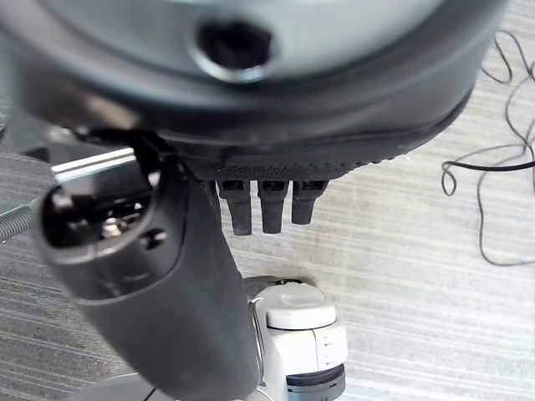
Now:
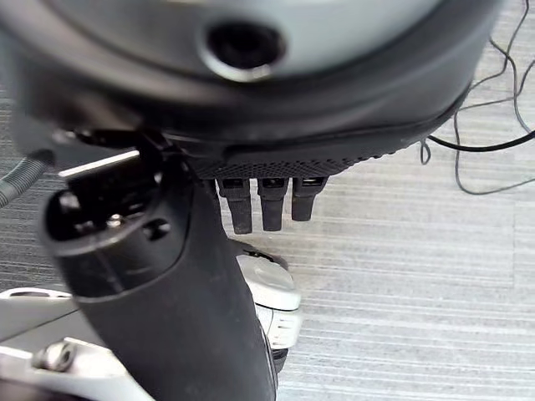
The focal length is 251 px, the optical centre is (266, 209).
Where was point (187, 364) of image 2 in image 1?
on the gripper
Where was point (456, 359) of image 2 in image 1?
out of view
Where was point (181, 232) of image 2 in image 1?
on the gripper
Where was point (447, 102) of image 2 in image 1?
on the gripper
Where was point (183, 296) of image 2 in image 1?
on the gripper
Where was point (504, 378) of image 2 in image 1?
out of view
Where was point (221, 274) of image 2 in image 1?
on the gripper
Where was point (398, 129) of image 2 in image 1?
on the gripper
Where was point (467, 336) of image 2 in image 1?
out of view
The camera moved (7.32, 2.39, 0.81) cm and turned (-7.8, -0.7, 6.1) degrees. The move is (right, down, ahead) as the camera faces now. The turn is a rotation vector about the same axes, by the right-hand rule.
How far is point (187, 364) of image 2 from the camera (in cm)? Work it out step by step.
In image 1: it moves with the camera, so can't triangulate
Depth ≈ 7.1 cm
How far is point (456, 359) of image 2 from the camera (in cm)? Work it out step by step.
In image 1: out of view, so can't triangulate
Depth ≈ 57.8 cm
